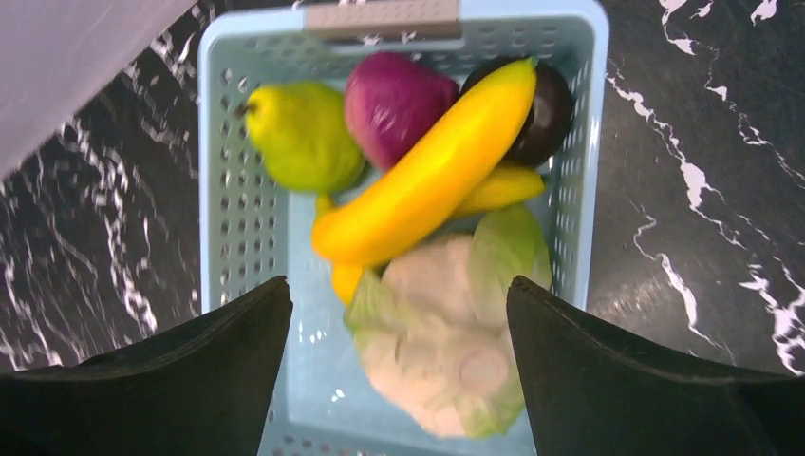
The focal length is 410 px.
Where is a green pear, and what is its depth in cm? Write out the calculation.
Pixel: (299, 133)
Edges: (284, 84), (321, 193)
Span in the image = sqrt((321 - 284)^2 + (193 - 84)^2) = 115 px
Real span ≈ 6.6 cm
Depth = focal length * real span / span in the image = 410 * 6.6 / 115 = 23.5 cm
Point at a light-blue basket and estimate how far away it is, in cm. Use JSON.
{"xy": [214, 237], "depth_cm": 24.3}
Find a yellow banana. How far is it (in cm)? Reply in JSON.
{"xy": [428, 181], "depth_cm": 19.5}
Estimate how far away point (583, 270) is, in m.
0.192
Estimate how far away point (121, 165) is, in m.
0.354
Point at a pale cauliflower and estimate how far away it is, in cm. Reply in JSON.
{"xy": [446, 323], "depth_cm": 20.6}
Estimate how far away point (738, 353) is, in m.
0.247
